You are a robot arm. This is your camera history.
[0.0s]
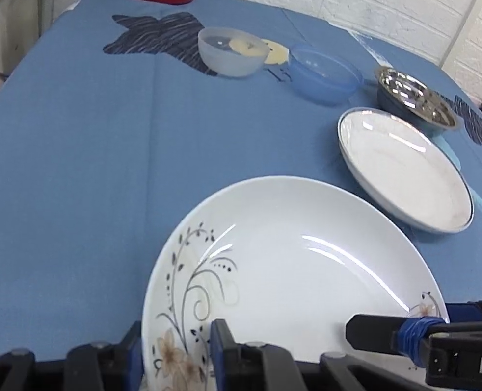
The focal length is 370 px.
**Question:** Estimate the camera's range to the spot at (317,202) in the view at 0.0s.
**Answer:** 210 mm or so.

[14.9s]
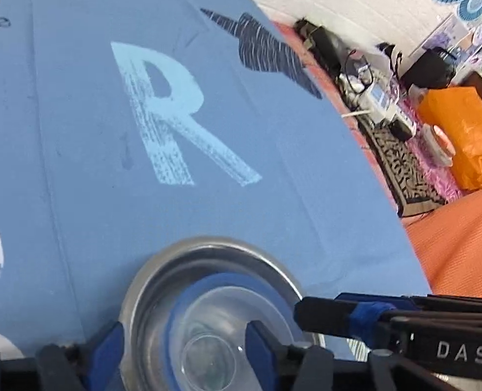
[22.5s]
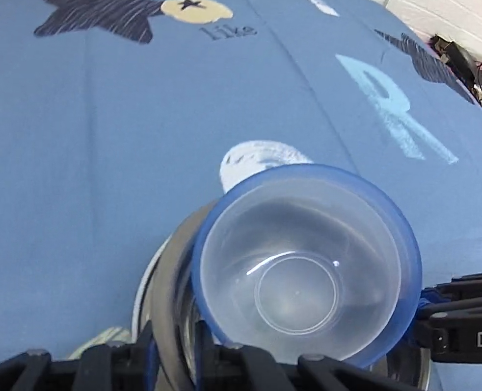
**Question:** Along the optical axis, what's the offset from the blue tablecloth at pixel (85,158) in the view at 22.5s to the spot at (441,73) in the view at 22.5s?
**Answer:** Around 367 mm deeper.

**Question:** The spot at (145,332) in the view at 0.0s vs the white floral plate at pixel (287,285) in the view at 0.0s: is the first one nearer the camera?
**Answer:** Yes.

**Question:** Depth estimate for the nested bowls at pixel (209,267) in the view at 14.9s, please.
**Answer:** Roughly 226 mm.

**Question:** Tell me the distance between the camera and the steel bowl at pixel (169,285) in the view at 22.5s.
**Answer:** I'd estimate 144 mm.

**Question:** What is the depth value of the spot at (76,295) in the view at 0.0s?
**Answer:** Close to 206 mm.

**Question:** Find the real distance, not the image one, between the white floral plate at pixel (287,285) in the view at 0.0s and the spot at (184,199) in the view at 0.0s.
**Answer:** About 122 mm.

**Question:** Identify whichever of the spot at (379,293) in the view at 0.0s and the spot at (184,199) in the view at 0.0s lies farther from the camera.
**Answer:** The spot at (184,199) in the view at 0.0s, by depth.

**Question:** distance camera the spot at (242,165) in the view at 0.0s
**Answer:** About 328 mm from the camera.

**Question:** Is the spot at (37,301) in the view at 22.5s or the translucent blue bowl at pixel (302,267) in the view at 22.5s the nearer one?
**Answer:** the translucent blue bowl at pixel (302,267) in the view at 22.5s

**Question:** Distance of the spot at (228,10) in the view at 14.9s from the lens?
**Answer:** Approximately 613 mm.

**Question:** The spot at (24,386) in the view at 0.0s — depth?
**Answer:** About 65 mm.

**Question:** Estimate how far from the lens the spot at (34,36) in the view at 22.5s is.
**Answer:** About 369 mm from the camera.

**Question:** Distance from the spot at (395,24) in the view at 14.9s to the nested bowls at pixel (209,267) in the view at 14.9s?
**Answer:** Approximately 1236 mm.

